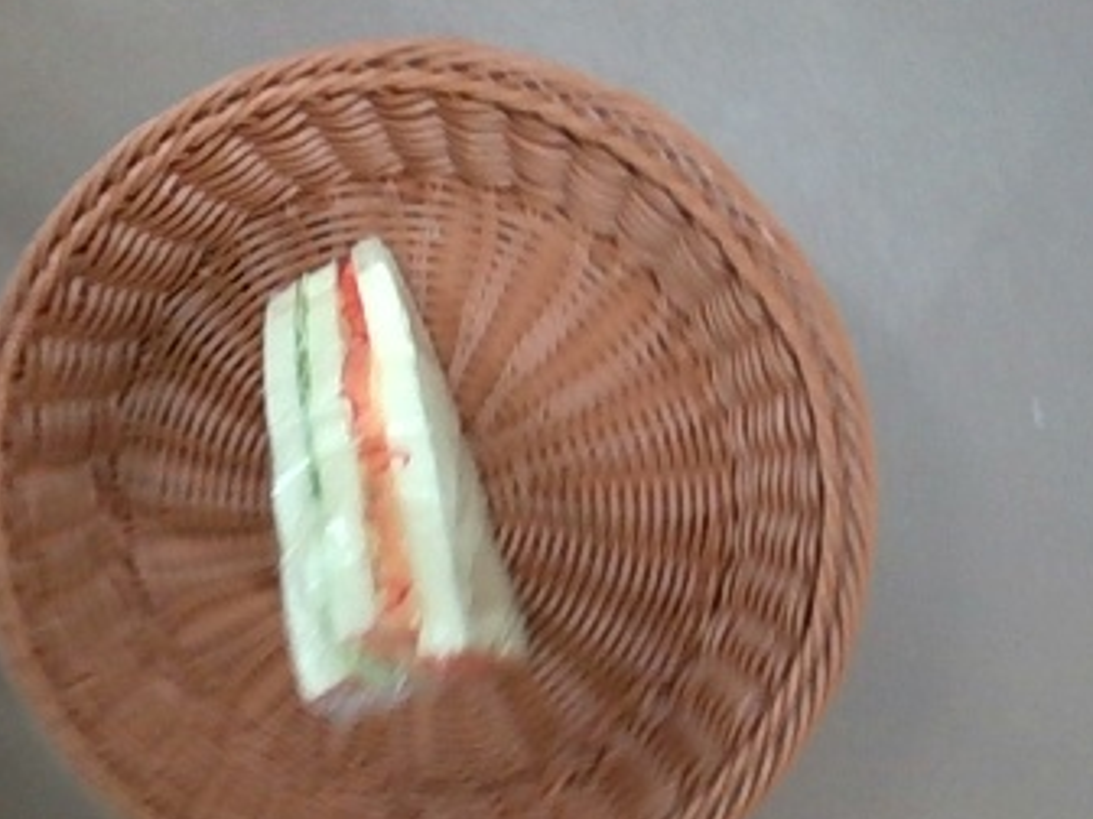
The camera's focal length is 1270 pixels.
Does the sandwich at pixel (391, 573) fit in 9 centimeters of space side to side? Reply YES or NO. YES
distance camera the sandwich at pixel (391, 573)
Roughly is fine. Roughly 34 centimeters.
